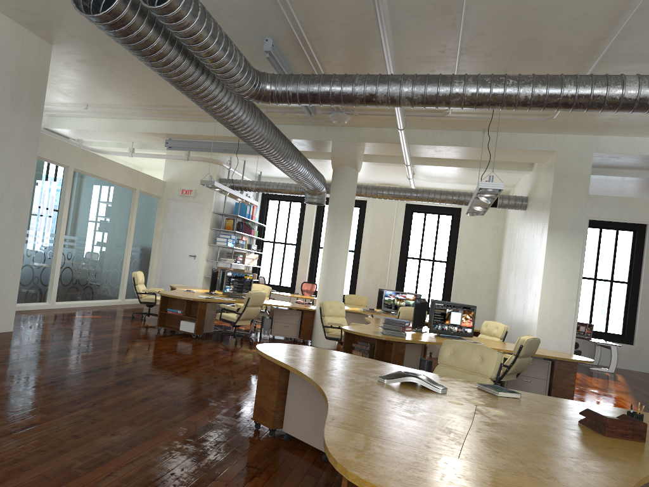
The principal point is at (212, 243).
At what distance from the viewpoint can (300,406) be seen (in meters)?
4.81

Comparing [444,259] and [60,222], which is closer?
[60,222]

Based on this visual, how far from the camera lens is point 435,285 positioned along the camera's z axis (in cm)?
2405

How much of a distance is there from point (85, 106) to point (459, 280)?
38.3ft

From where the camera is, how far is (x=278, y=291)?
18.7 meters

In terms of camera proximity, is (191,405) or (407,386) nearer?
(407,386)

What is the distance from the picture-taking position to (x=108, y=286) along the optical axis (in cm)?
1403

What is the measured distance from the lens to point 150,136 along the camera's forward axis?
43.0 ft

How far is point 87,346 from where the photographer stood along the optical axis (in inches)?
320

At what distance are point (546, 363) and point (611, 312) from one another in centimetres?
1836

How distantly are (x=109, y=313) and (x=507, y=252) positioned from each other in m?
10.3

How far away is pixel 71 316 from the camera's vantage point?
11151 millimetres

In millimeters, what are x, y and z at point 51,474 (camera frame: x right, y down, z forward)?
(-1025, 1475, 3588)

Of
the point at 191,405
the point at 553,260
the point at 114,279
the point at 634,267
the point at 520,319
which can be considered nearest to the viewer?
the point at 191,405

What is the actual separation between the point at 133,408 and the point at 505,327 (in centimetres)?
764

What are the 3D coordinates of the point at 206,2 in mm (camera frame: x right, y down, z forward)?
(-62, -2798, 6539)

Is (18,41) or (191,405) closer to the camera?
(191,405)

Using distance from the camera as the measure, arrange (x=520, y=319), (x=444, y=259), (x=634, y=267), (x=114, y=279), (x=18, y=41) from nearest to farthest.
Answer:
1. (x=18, y=41)
2. (x=520, y=319)
3. (x=114, y=279)
4. (x=634, y=267)
5. (x=444, y=259)

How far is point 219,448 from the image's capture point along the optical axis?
4.50m

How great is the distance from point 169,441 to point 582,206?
8.69 m

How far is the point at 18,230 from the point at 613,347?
13.9 metres

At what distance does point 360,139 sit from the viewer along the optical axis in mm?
11050

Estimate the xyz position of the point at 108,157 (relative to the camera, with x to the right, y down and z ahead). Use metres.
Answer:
(-3.42, -2.82, 18.46)
